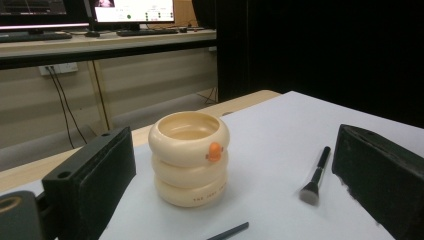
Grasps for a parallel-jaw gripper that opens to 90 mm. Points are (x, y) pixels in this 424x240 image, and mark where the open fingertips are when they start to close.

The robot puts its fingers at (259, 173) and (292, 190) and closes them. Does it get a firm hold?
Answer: No

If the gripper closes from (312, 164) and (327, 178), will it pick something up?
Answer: No

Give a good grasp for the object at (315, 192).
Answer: [[308, 167], [331, 176]]

